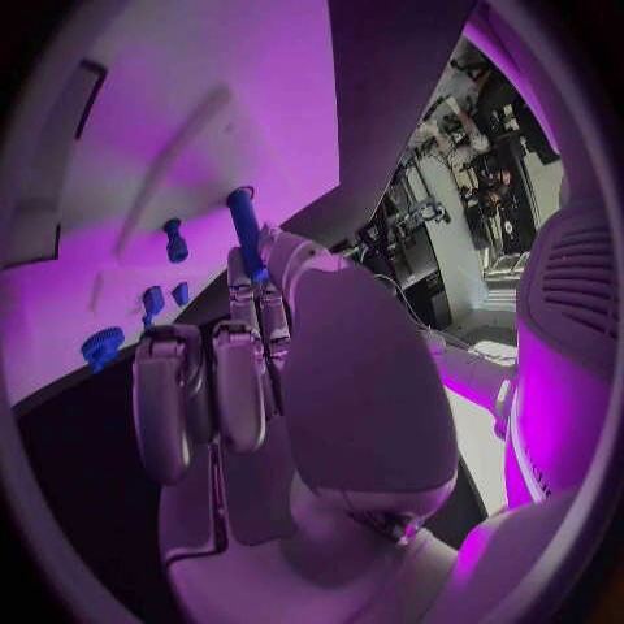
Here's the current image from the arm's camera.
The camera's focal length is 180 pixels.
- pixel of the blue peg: (245, 230)
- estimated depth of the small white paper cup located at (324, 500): no small white paper cup visible
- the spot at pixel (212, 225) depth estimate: 5 in
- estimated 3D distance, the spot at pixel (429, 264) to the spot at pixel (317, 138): 60 in
